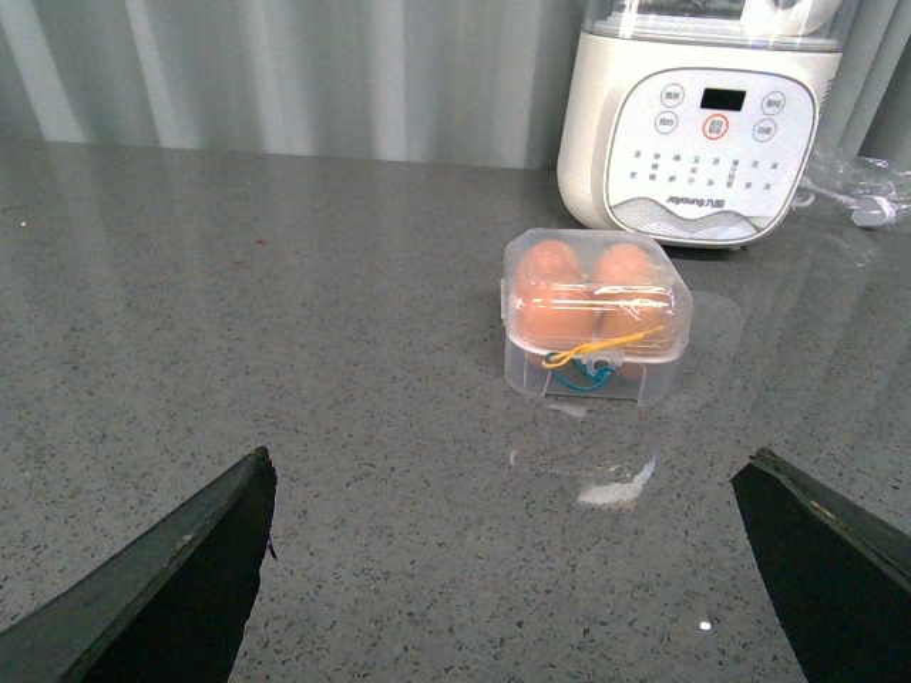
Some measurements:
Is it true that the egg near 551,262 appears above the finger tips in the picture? yes
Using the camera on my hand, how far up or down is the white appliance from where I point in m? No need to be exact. 0.02 up
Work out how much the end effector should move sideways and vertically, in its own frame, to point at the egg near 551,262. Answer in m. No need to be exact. 0.05 right, then 0.05 down
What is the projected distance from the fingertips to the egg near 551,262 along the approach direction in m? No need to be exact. 0.23
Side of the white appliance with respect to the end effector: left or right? right
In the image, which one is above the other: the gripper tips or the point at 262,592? the gripper tips
